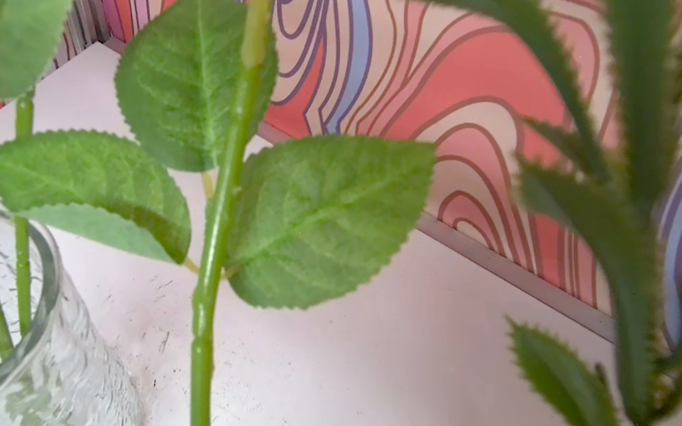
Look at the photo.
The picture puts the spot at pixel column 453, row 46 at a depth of 36.8 centimeters.
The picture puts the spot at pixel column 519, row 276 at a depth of 42.0 centimeters.
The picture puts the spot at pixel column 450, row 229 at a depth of 43.6 centimeters.
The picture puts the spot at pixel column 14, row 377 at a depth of 11.4 centimeters.
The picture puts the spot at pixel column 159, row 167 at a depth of 8.9 centimeters.
